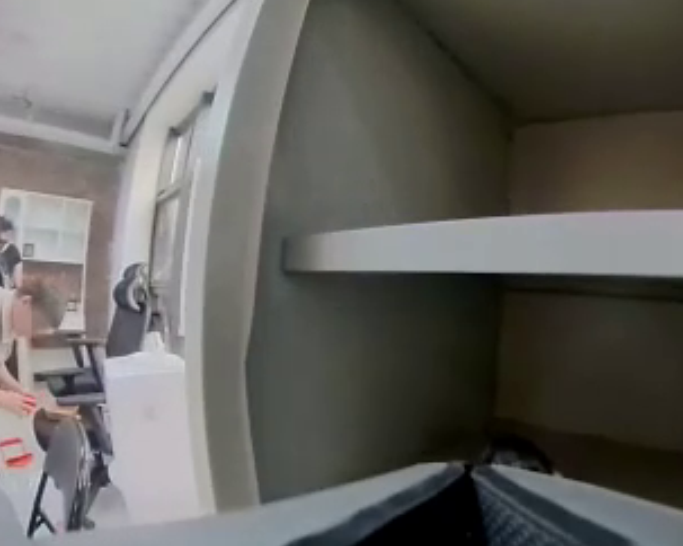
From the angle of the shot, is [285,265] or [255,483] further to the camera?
[285,265]

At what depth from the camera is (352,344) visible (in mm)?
257

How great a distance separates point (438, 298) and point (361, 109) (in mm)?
193

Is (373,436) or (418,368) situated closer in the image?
(373,436)

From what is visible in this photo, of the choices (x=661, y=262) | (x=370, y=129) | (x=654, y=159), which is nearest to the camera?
(x=661, y=262)

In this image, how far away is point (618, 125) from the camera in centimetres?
34.5

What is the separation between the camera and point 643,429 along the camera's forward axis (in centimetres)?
29.6

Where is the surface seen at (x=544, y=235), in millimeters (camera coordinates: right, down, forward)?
(66, -14, 100)

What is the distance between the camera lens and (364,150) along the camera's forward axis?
261 mm

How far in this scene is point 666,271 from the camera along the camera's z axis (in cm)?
6.9

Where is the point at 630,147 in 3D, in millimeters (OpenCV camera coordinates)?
(366, -181, 333)

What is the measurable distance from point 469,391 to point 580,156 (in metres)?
0.36

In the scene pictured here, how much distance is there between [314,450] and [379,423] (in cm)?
7.0

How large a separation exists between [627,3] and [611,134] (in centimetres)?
22.7

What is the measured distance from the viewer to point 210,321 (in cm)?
16.9

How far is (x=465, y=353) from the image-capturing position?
38.4 cm

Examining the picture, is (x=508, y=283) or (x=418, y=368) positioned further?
(x=508, y=283)

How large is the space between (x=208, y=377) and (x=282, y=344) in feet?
0.19

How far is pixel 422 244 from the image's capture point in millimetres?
139

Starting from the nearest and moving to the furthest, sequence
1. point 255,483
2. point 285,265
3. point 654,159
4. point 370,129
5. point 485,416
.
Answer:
1. point 255,483
2. point 285,265
3. point 370,129
4. point 654,159
5. point 485,416

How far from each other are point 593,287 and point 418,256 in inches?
14.96

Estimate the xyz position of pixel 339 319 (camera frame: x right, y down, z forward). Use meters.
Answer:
(-0.002, 0.033, 0.249)

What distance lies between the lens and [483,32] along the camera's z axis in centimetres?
27.8
